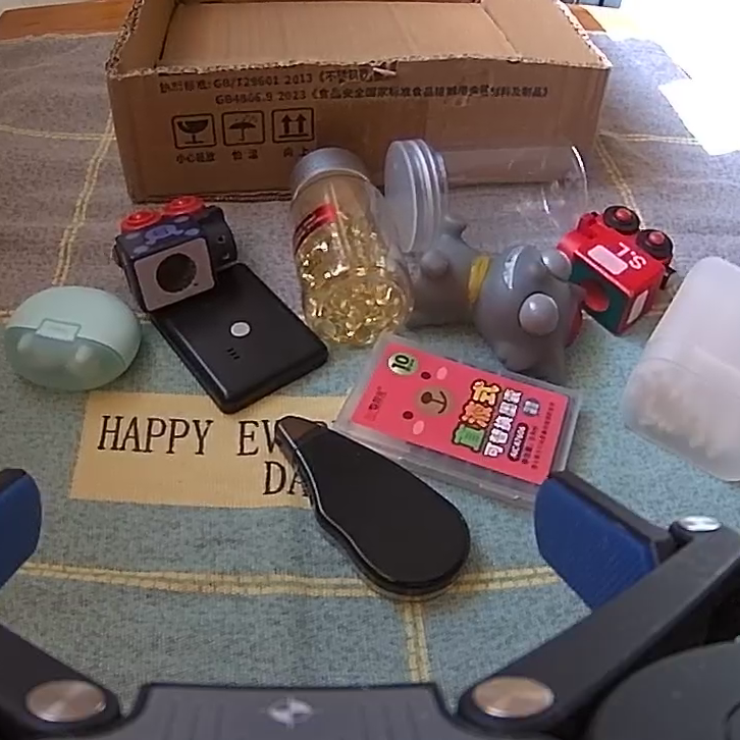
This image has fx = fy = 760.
Question: If something is placed just left of the red toy @ (620, 271) in the picture, is it on the side of the red toy @ (620, 271) that faces the small cube toy @ (173, 253)?
Answer: yes

Question: Suppose the pink card pack and the capsule bottle @ (350, 256) switched positions. On which side of the capsule bottle @ (350, 256) would the pink card pack then be, right or left?
Answer: left

Question: If a laser dot intended for the pink card pack fell on the small cube toy @ (173, 253), would the dot be off to the right or left of where it should be?
Answer: left

Question: Turning the picture 90 degrees clockwise into portrait, which half would hold the grey elephant toy @ (523, 297), the bottom or top?
Answer: bottom

